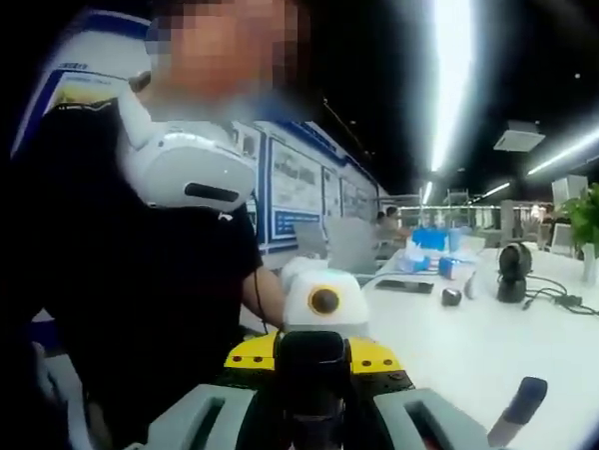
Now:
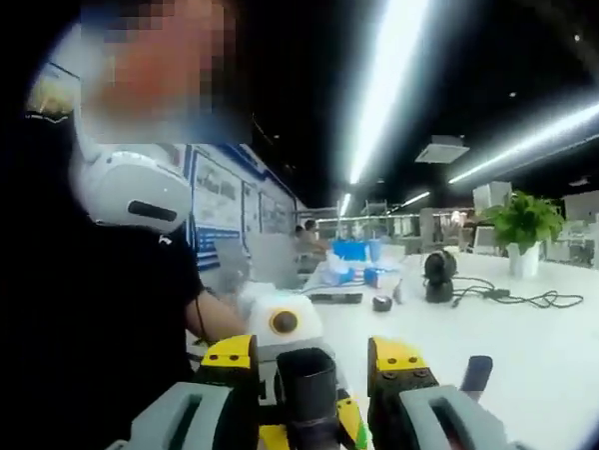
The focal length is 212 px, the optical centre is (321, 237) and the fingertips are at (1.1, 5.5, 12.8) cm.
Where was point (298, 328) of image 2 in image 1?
[339, 309]
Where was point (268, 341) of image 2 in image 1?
[306, 320]
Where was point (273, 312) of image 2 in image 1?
[312, 288]
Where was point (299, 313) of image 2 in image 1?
[341, 292]
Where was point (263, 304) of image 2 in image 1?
[304, 279]
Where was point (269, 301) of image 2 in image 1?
[311, 277]
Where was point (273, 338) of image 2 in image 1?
[311, 317]
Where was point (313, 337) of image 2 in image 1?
[358, 321]
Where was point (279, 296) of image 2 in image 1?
[324, 273]
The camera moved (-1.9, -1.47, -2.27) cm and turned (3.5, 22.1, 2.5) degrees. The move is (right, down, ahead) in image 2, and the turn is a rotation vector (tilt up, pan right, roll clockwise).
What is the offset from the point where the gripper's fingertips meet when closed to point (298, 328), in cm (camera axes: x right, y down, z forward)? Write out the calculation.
Match in image 1: (339, 309)
Lens distortion: too large to triangulate
Estimated depth ≈ 18.5 cm
Right of the camera ≈ -2.2 cm
Down from the camera ≈ 8.5 cm
From the fingertips = (right, down, depth) − fingertips = (-2.2, 8.5, 18.5) − (1.1, 5.5, 12.8) = (-3.3, 3.0, 5.7) cm
Would the fingertips close on that exact spot? no
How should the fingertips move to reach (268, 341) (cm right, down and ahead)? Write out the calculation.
Match in image 1: (306, 320)
Lens distortion: too large to triangulate
Estimated depth ≈ 17.3 cm
Right of the camera ≈ -4.9 cm
Down from the camera ≈ 9.5 cm
From the fingertips = (right, down, depth) − fingertips = (-4.9, 9.5, 17.3) − (1.1, 5.5, 12.8) = (-6.0, 4.0, 4.5) cm
Would the fingertips close on that exact spot? no
